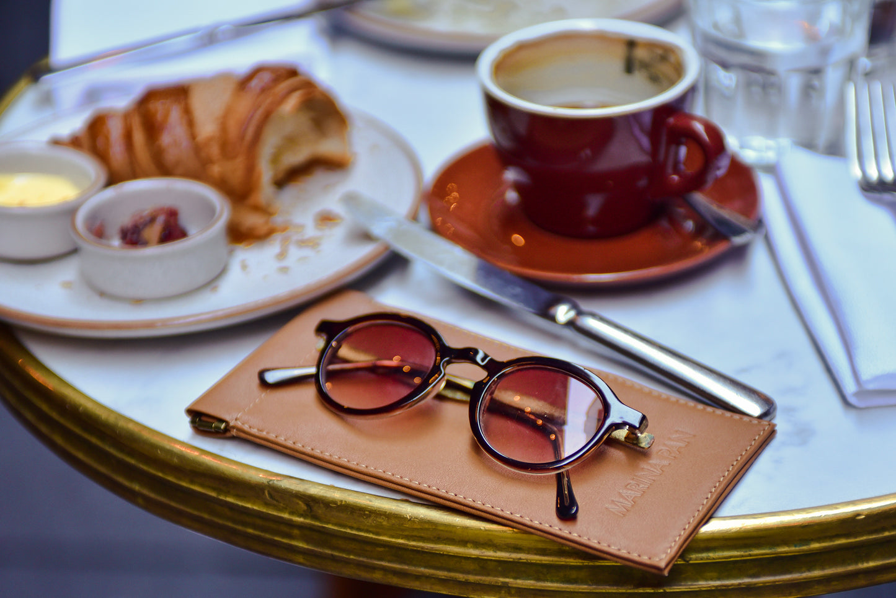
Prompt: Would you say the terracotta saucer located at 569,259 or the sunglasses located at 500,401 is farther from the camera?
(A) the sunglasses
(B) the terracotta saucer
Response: (B) the terracotta saucer

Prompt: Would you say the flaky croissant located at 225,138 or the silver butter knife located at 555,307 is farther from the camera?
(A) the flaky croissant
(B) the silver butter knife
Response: (A) the flaky croissant

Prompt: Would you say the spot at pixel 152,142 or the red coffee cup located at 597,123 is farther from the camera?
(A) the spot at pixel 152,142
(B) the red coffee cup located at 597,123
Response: (A) the spot at pixel 152,142

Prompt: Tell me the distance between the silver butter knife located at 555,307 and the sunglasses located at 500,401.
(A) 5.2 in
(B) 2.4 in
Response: (B) 2.4 in

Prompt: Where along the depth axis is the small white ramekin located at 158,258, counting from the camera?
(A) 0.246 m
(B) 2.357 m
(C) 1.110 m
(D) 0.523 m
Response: (D) 0.523 m

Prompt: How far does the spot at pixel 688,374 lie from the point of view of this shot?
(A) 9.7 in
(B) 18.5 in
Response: (B) 18.5 in

